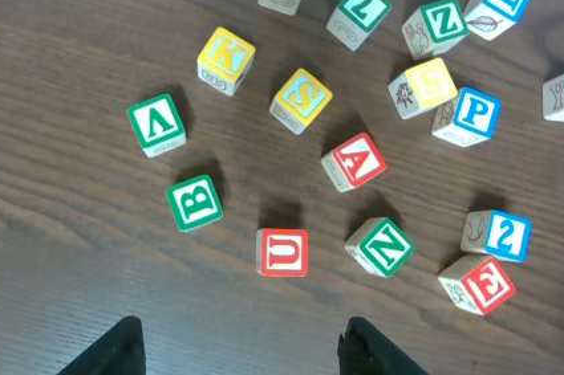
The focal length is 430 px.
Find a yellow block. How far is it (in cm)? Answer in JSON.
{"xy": [305, 96], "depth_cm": 29.3}
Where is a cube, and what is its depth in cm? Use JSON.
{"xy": [226, 58], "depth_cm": 29.1}
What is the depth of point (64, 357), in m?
0.291
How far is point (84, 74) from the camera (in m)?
0.313
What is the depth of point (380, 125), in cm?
32.6
